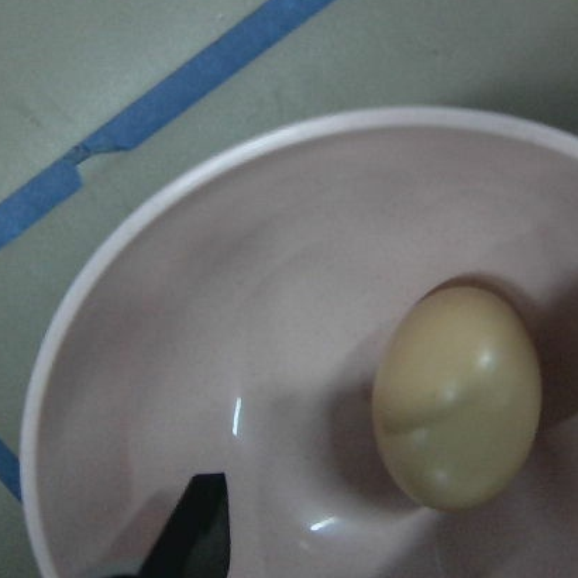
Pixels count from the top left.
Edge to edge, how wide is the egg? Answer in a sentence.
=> The egg is roughly 1.7 inches across.
